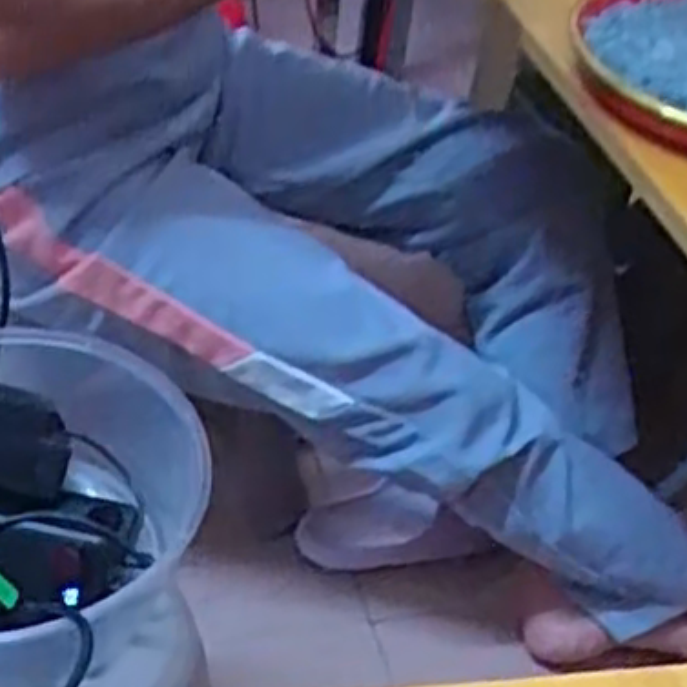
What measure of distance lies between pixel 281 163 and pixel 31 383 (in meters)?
0.340

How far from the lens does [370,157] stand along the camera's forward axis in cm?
101.8

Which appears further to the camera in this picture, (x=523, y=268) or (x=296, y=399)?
(x=523, y=268)

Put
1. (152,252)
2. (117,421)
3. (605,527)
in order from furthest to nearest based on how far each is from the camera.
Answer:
1. (605,527)
2. (152,252)
3. (117,421)

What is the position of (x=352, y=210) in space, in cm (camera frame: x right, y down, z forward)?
(0.5, -11.4, 103.5)

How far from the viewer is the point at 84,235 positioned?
829 mm

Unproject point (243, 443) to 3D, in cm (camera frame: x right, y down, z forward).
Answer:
(-10.0, 10.0, 114.6)

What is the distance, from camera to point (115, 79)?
818 mm

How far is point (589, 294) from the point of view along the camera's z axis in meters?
1.013

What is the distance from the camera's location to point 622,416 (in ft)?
3.507

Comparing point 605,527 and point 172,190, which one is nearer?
point 172,190

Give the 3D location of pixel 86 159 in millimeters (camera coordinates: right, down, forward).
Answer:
(-182, -130, 816)

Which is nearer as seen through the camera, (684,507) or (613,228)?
(613,228)

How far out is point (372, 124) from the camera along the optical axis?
3.321ft

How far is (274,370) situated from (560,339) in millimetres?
301

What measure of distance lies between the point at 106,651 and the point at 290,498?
20.49 inches

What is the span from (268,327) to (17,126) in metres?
0.248

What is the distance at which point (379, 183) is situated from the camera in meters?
1.023

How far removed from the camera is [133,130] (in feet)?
2.853

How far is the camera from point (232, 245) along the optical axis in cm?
85.2

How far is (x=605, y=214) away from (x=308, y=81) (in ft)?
0.873

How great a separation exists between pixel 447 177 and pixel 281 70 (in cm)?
16.9

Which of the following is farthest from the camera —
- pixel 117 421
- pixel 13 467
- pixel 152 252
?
pixel 152 252
